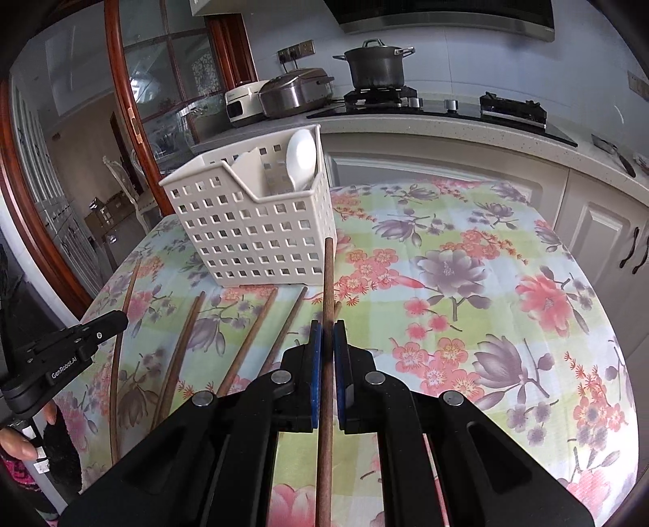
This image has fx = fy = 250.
How far back from the pot @ [375, 65] is the point at [285, 59] along the optical axis?
A) 37.5 inches
B) 79.5 inches
C) 17.6 inches
C

Report the depth value at the point at [505, 342].
A) 14.1 inches
B) 6.7 inches
B

Check whether the distance from the camera to the point at [223, 71] exceeds 20 inches.
A) No
B) Yes
B

At what distance from the camera does the point at [328, 68] appear?
A) 57.8 inches
B) 128.1 inches
C) 38.9 inches
D) 86.1 inches
C

Is the point at [481, 183] in front of the point at [246, 354], as seen from the camera?
A) No
B) Yes
A

Would you say the point at [445, 91] or the white spoon @ [302, 156] is farther from the camera?
A) the point at [445, 91]
B) the white spoon @ [302, 156]
A

